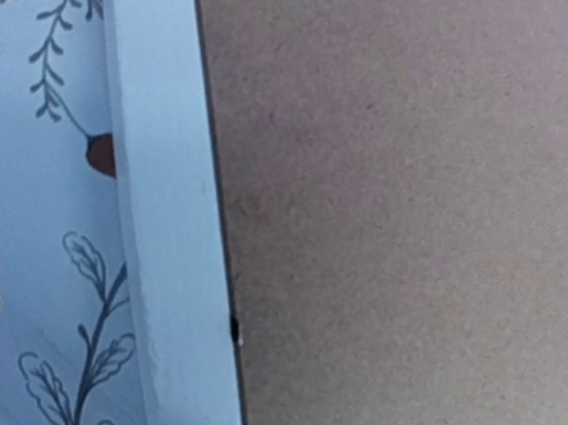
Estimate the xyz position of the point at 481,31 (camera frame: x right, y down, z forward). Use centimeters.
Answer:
(5.7, -5.1, 13.5)

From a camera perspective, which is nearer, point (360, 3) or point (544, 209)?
point (360, 3)

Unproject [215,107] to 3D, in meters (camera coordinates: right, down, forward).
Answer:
(-0.013, -0.021, 0.101)

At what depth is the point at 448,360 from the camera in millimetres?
120

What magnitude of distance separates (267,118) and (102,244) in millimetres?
42

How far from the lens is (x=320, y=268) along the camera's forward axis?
10.8 centimetres

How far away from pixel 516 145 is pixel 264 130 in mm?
77

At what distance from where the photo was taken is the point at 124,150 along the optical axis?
9.5cm

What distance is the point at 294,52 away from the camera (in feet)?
0.360

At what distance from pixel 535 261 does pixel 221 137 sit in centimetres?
9.5

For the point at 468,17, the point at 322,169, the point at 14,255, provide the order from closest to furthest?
the point at 14,255 → the point at 322,169 → the point at 468,17

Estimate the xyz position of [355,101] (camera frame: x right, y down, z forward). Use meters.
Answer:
(0.016, -0.025, 0.115)

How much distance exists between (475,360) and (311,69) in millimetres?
81

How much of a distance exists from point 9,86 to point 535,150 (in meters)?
0.136

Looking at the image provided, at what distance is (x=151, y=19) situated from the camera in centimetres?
9.7

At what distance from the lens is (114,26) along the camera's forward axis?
0.095 metres

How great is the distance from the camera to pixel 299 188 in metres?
0.107

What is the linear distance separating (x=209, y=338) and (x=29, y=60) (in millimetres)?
65

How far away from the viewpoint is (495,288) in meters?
0.128

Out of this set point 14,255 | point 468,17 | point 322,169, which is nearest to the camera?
point 14,255

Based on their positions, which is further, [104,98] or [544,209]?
[544,209]

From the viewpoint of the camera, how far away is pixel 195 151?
0.319 feet
